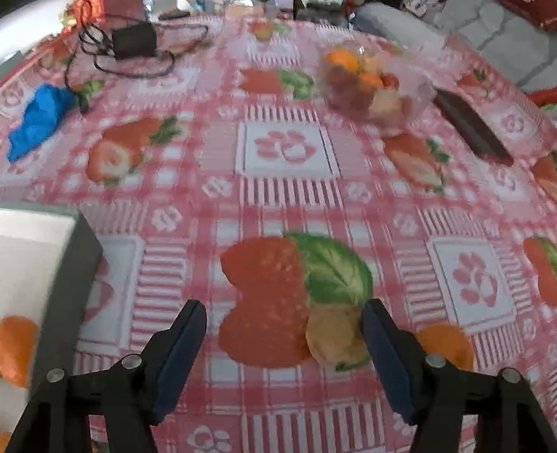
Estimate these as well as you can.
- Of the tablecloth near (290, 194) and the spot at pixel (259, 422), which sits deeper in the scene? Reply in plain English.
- Of the pair the tablecloth near (290, 194) and the spot at pixel (259, 422), the one farther out is the tablecloth near (290, 194).
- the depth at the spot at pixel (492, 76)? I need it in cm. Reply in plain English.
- Seen from the camera, the spot at pixel (492, 76) lies at a depth of 35.0 cm.
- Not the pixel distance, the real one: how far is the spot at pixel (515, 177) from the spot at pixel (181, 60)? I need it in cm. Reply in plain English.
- Between the spot at pixel (515, 177) and the spot at pixel (181, 60), the distance is 44.8 cm.
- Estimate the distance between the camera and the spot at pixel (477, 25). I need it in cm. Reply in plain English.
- The photo places the spot at pixel (477, 25) at a depth of 125.2 cm.
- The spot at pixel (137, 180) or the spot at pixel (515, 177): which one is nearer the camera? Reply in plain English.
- In the depth comparison of the spot at pixel (137, 180) and the spot at pixel (515, 177), the closer one is the spot at pixel (137, 180).
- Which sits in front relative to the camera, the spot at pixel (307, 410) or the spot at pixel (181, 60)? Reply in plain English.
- Of the spot at pixel (181, 60) and the spot at pixel (307, 410), the one nearer the lens is the spot at pixel (307, 410).
